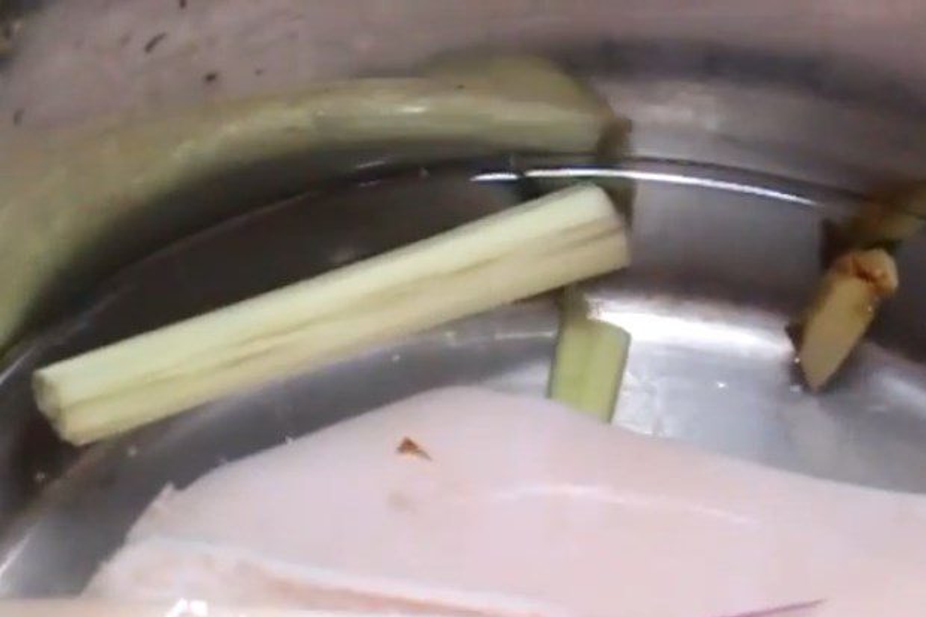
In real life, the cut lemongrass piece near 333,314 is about 4in long.
